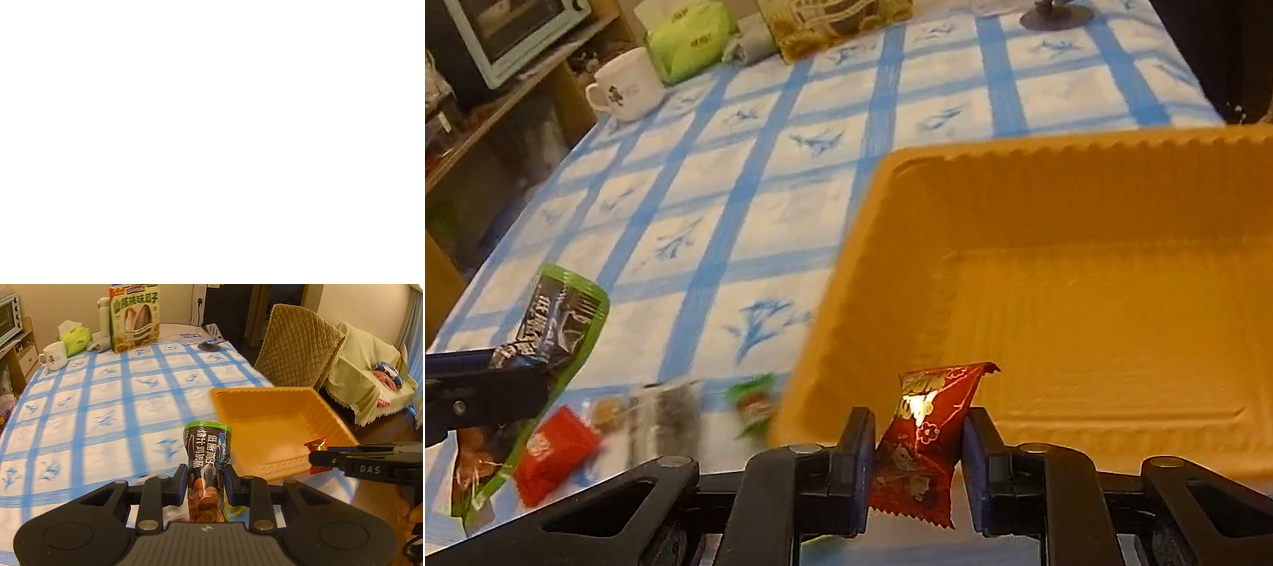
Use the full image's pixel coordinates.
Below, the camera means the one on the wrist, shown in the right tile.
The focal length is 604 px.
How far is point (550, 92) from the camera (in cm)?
124.7
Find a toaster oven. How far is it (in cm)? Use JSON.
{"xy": [511, 4], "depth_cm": 113.4}
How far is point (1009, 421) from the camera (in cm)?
29.1
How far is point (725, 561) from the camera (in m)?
0.063
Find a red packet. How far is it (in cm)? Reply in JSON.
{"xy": [553, 445], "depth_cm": 32.2}
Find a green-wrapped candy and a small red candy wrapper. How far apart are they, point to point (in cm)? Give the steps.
Green-wrapped candy: at (753, 404), depth ≈ 32.3 cm
Small red candy wrapper: at (923, 437), depth ≈ 13.3 cm
Gap in the image plane ≈ 9.9 cm
Depth gap = 32.3 − 13.3 = 19.0 cm
Distance = √(gap in the image plane² + depth gap²) = √(9.9² + 19.0²) = 21.4 cm
